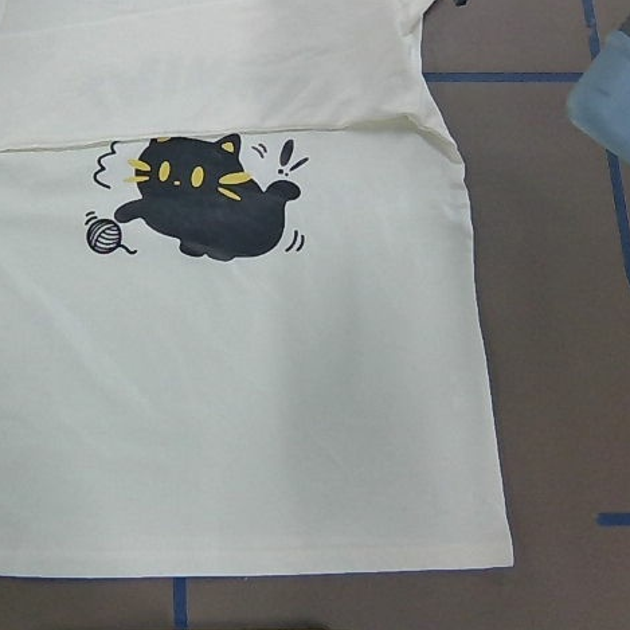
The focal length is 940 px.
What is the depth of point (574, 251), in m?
0.845
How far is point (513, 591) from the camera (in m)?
0.740
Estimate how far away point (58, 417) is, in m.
0.785
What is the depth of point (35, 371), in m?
0.797
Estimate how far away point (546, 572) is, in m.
0.745
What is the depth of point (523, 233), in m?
0.851
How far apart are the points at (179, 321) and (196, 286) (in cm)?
3.5
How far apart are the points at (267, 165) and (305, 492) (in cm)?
28.6
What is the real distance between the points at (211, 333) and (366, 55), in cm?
30.4
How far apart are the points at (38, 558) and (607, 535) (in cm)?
45.7
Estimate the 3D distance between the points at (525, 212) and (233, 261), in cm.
27.2
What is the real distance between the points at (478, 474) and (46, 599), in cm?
36.0
